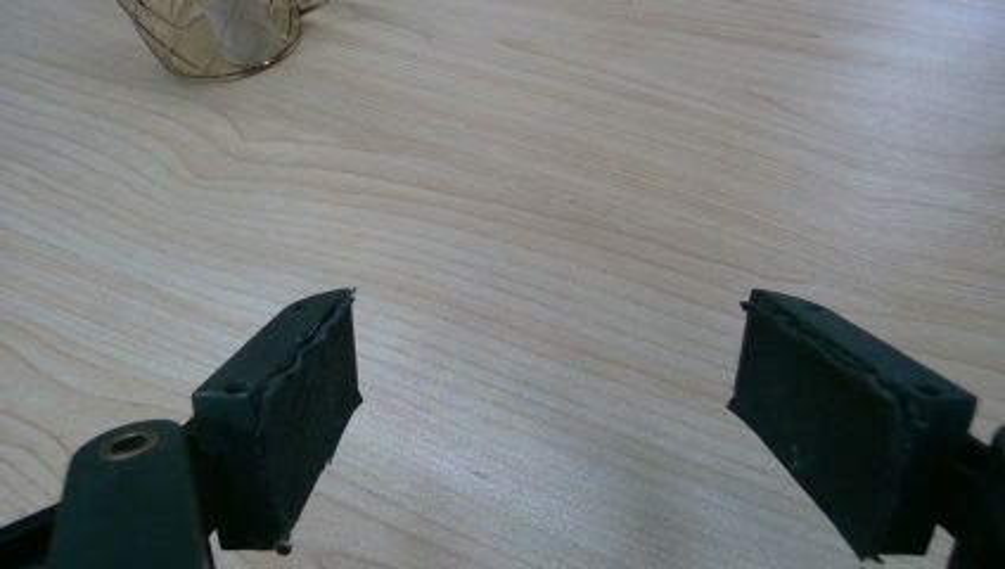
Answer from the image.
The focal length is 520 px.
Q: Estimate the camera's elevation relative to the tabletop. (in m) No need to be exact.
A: The camera is at 0.14 m.
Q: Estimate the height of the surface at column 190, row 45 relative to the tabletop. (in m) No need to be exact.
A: Its height is 0.02 m.
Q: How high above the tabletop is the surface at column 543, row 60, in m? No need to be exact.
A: It's 0.00 m up.
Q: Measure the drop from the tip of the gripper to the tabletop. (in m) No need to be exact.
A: I'd estimate 0.04 m.
